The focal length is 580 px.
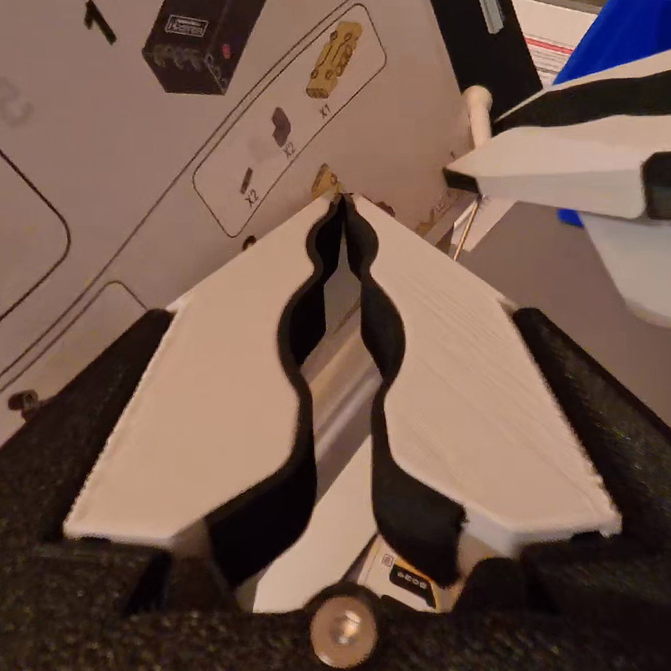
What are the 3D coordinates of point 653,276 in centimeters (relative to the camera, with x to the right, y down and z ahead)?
(8.0, -1.6, 14.3)

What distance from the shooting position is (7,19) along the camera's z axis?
0.091 metres

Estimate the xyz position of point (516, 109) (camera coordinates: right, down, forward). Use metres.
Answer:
(0.056, -0.071, 0.171)

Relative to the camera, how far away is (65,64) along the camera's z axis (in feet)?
0.325

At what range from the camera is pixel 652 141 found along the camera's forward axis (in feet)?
0.394

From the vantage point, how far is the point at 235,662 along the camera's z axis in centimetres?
5.4

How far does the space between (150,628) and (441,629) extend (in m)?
0.026

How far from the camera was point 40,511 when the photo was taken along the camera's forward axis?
0.070 m

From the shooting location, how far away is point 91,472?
0.242 ft

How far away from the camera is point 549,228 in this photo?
1.167 ft

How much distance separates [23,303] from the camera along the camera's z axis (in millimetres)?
106

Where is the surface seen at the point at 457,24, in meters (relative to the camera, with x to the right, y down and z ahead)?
(0.036, -0.093, 0.161)

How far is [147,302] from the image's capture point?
0.120 m
